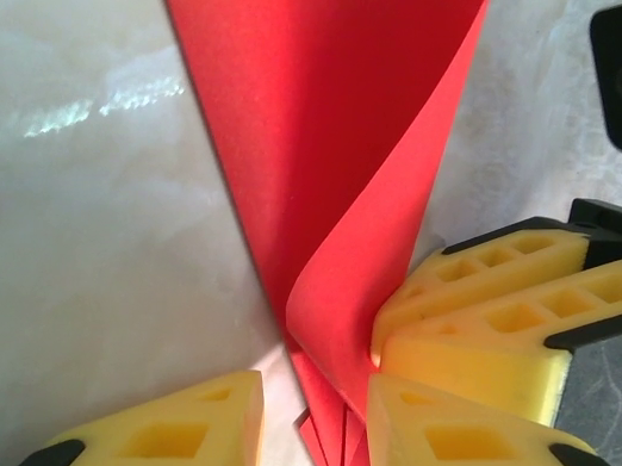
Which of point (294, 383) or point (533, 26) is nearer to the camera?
point (294, 383)

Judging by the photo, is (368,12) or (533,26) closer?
(368,12)

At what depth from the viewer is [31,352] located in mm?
66

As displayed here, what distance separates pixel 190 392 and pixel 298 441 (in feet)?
0.15

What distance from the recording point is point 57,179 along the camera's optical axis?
0.07 m

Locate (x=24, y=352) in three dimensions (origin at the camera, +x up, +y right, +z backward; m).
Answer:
(-0.017, -0.040, -0.066)

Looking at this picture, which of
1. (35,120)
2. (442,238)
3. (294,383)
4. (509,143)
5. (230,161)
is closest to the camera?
(35,120)

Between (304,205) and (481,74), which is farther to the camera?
(481,74)

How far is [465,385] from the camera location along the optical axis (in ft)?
0.31

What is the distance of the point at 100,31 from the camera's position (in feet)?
0.22

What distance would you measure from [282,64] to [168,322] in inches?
2.02

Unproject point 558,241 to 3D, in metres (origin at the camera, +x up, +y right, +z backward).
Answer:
(-0.002, 0.067, -0.125)

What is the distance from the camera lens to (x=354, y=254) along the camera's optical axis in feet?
0.33

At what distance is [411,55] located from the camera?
3.43 inches

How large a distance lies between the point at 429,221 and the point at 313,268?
0.204 ft

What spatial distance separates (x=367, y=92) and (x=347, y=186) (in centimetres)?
1.9

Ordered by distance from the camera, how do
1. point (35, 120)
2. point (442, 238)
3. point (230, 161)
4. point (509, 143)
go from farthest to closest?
1. point (509, 143)
2. point (442, 238)
3. point (230, 161)
4. point (35, 120)

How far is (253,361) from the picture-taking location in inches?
3.89

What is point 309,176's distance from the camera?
0.10 meters

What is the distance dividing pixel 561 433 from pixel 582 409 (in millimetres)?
23

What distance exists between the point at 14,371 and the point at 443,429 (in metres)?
0.06

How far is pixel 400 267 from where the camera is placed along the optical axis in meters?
0.12

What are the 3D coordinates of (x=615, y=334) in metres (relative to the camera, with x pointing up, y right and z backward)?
(-0.018, 0.055, -0.084)
